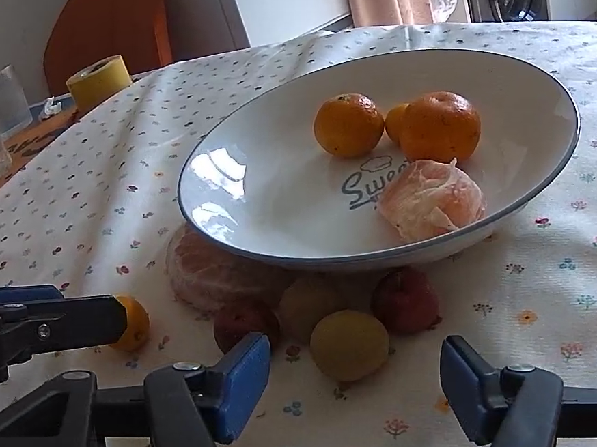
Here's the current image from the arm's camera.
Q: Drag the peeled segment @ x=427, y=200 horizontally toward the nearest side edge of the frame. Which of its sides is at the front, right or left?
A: right
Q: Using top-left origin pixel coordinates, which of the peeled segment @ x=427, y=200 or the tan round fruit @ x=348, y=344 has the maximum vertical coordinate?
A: the tan round fruit
